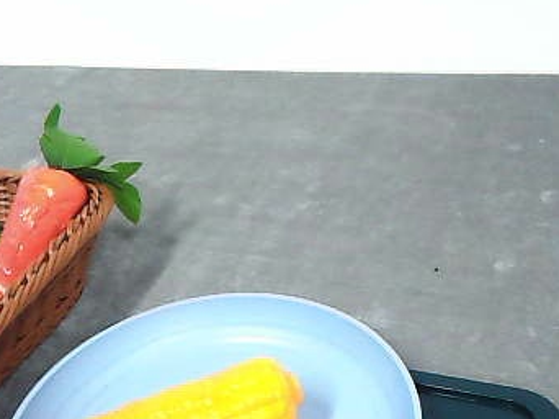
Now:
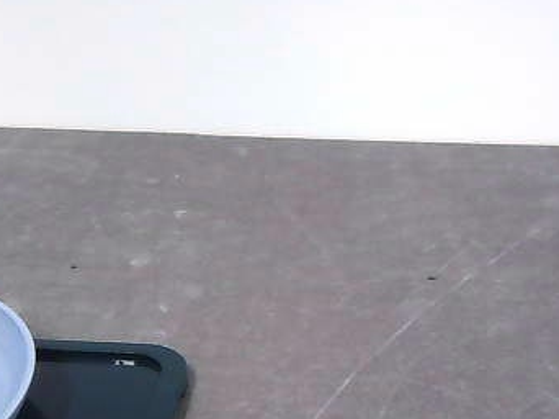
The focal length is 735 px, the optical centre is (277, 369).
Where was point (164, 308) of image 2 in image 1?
[533, 332]
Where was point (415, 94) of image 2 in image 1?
out of view
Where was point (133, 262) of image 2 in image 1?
[497, 266]
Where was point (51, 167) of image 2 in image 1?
[407, 129]
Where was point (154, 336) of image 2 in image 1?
[523, 371]
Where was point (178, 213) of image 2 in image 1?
[545, 196]
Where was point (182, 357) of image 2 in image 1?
[558, 410]
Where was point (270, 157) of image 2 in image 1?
out of view
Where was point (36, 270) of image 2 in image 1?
[401, 273]
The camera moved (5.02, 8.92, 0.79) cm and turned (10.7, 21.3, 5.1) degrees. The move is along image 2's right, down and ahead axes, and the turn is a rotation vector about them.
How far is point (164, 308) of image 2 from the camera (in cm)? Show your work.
Match in image 1: (533, 332)
Lens distortion: small
Without the rotation = (533, 332) rotated by (-10.7, -21.3, -5.1) degrees = (252, 460)
Parallax in y = 460 - 308 = 152 px
Pixels from centre = 460 - 369 = 91 px
Depth = (focal length * move down - pixels from centre * move ahead) / parallax = (735 * 8.92 - 91 * 0.79) / 152 = (6556.2 - 71.89) / 152 = 6484.31 / 152 = 42.7 cm
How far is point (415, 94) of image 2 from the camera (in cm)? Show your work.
Match in image 1: out of view, so can't triangulate
Estimated depth ~ 68.0 cm
